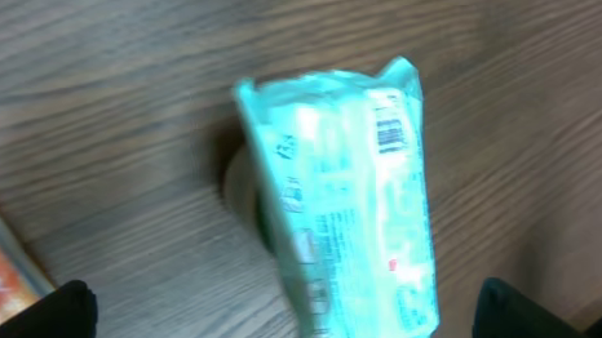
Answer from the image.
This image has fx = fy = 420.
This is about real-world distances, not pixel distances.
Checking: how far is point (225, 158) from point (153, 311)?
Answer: ~100 mm
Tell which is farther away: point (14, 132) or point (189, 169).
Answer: point (189, 169)
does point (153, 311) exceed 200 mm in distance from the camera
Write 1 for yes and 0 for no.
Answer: 1
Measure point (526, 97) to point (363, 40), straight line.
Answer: ~161 mm
